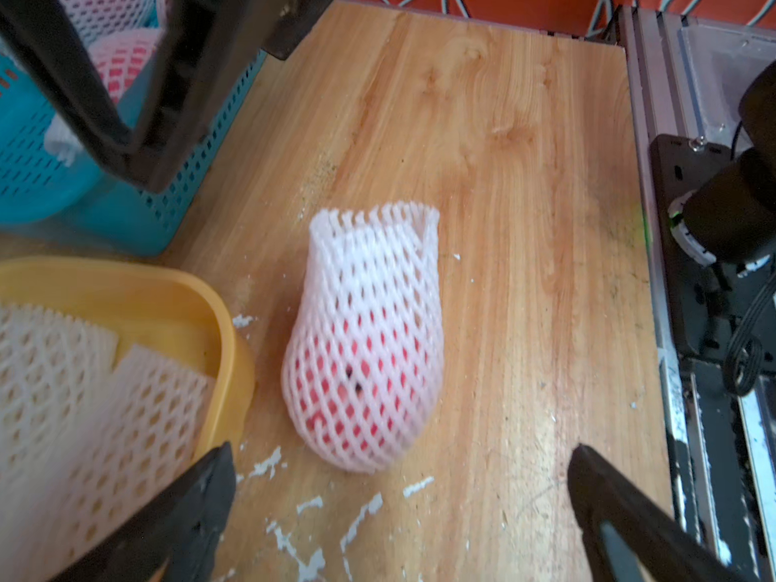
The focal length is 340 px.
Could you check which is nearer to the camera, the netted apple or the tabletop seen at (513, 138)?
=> The netted apple.
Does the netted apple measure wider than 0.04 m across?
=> yes
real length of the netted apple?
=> I'd put the netted apple at 0.111 m.
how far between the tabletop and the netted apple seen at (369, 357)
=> Approximately 0.261 m.
